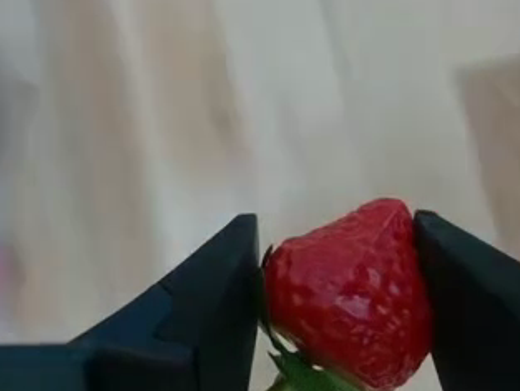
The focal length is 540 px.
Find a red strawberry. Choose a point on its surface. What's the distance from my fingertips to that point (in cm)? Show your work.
Where the fingertips would meet: at (334, 239), depth: about 11.0 cm
Red strawberry: at (343, 282), depth: about 8.5 cm
Forward = object depth - fingertip depth = 8.5 - 11.0 = -2.5 cm
Right of the fingertips: about -0.1 cm
Down from the fingertips: about 0.2 cm
Total distance = sqrt(forward^2 + right^2 + down^2) = sqrt((-2.5)^2 + (-0.1)^2 + 0.2^2) = 2.5 cm
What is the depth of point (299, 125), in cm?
22.3
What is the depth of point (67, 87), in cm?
24.0
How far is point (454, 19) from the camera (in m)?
0.215
